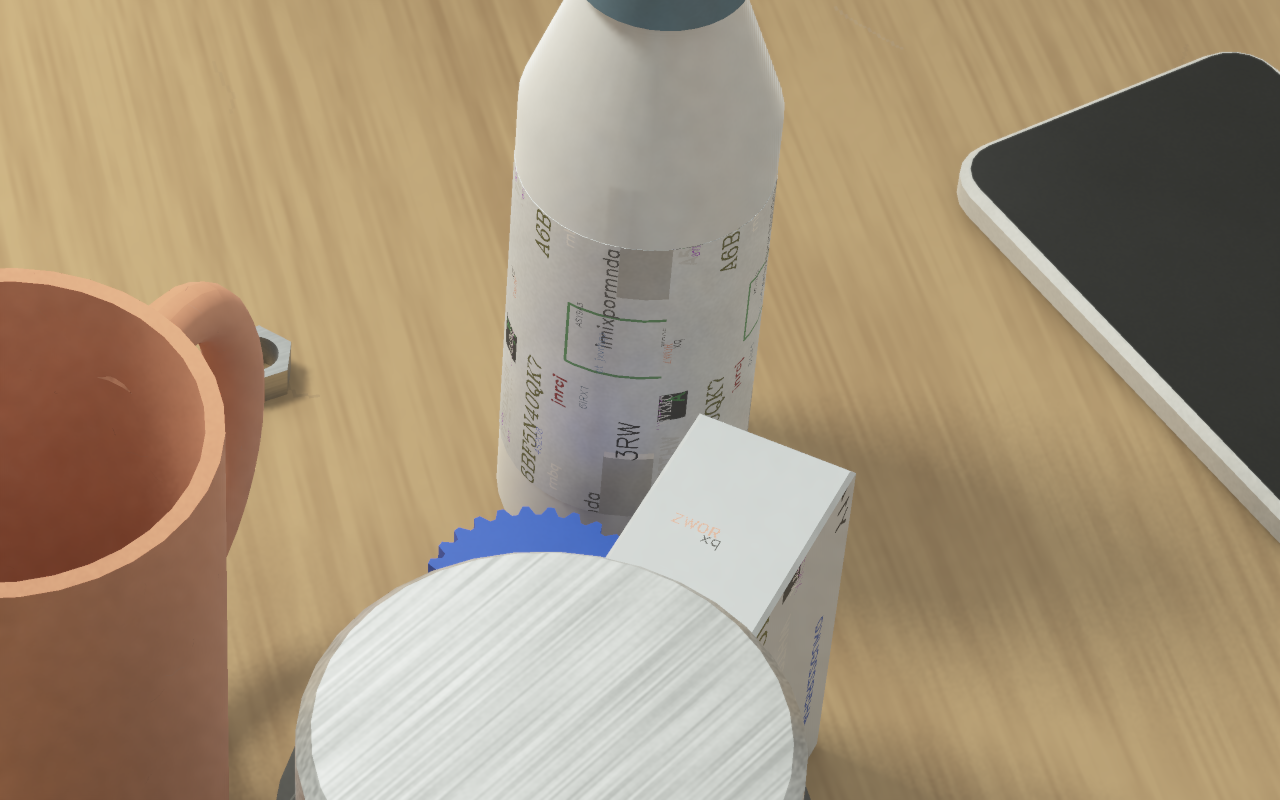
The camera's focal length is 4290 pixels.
Depth difference? point column 1090, row 519 vs. point column 202, row 413. In cm, please. A rough figure will do.
14 cm
Camera distance of the mug @ column 90, row 488? In cm, please. A rough figure will do.
70 cm
Tell me how far into the scene point column 783, row 216 sits, measured from the camera. In cm, please. A rough figure will do.
85 cm
distance camera point column 737, row 175
In cm, please. A rough figure will do.
71 cm
What's the distance to point column 31, row 532 from the camera position? In cm, please. A rough figure will do.
71 cm
Depth estimate for point column 1262, row 606, please. In cm, please. A rough figure will do.
78 cm
i need the depth for point column 497, row 211
In cm, please. A rough figure will do.
84 cm
If I drew a straight line from point column 1262, row 606 to the mug @ column 90, row 488, how long would it be? In cm, please. A rough figure will do.
22 cm
